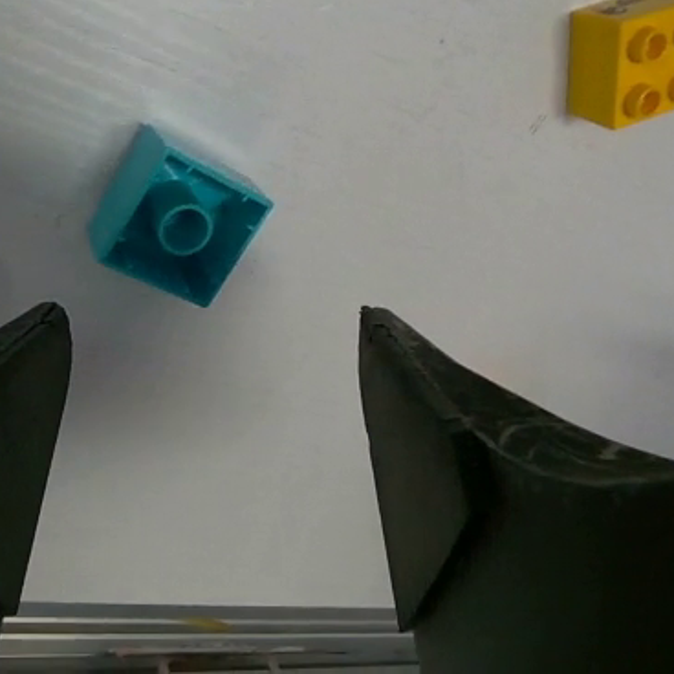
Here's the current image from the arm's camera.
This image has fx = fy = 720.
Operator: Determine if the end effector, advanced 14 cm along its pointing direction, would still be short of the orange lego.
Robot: no
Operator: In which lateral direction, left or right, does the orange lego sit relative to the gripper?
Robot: Right for the orange lego.
